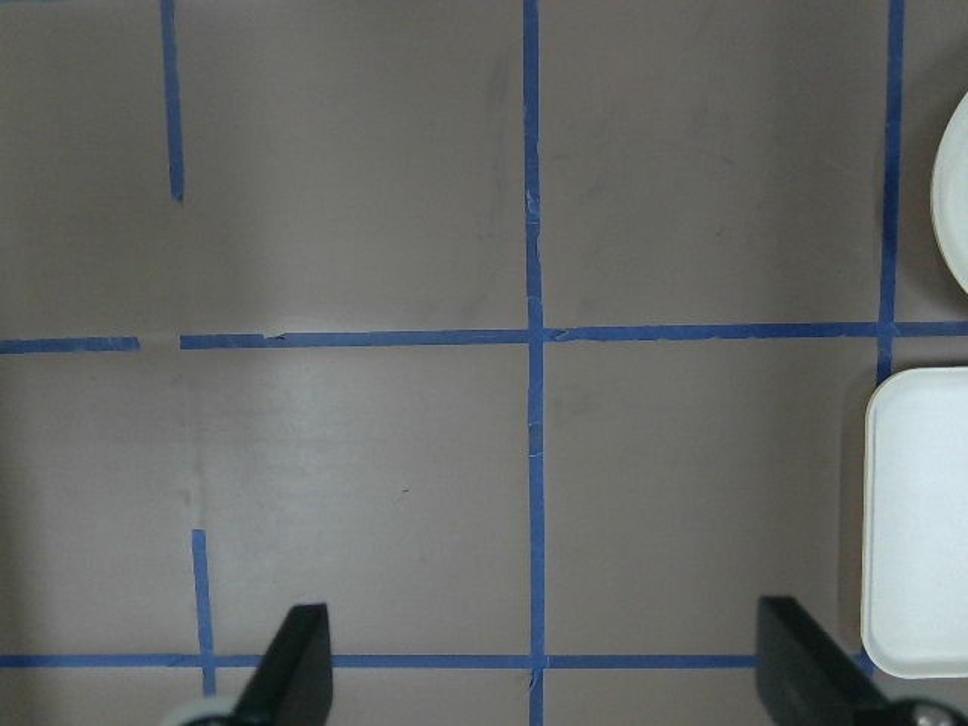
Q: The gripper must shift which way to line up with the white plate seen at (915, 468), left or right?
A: right
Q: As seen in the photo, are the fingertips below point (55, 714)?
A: no
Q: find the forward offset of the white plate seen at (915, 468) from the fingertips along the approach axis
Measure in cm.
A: 32.2
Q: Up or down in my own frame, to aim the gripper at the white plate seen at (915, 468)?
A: down
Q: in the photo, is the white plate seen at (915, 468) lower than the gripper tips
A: no
